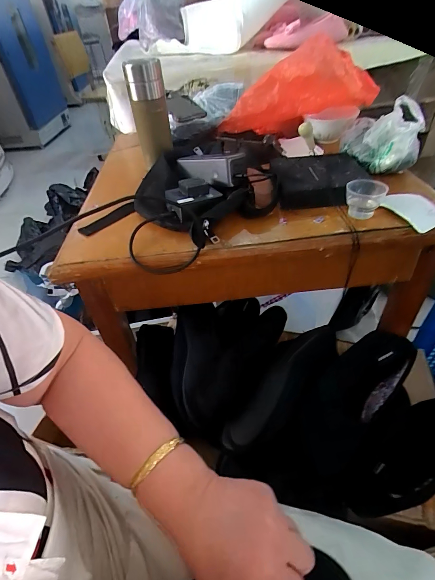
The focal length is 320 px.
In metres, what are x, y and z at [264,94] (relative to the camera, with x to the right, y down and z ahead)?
(0.100, -0.413, 0.675)

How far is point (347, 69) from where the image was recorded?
0.586 m

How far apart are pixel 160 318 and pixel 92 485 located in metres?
0.435

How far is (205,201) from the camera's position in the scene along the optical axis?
489mm

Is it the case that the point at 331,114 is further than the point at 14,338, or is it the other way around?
the point at 331,114

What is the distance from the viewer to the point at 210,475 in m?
0.286

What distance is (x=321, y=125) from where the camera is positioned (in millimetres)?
690

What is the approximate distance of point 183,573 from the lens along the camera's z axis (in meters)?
0.305

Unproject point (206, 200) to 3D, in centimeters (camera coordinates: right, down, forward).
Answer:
(-1.7, -13.9, 49.2)

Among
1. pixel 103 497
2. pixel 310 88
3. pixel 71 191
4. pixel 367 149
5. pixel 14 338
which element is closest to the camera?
pixel 14 338

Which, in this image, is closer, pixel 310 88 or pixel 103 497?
pixel 103 497

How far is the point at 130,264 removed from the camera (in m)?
0.451

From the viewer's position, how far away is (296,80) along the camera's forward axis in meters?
0.635

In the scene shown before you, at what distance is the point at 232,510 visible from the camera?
254mm

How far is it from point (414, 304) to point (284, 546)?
20.00 inches

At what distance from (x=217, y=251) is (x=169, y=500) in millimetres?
304

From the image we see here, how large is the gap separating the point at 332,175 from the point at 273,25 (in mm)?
653

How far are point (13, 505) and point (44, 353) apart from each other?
4.34 inches

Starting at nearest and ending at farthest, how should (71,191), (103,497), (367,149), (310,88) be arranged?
1. (103,497)
2. (367,149)
3. (310,88)
4. (71,191)

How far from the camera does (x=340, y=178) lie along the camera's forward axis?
51.0 cm

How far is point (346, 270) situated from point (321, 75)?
41.4 cm

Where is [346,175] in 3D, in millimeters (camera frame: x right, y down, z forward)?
(210, -187, 518)

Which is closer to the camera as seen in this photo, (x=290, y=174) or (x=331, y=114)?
(x=290, y=174)
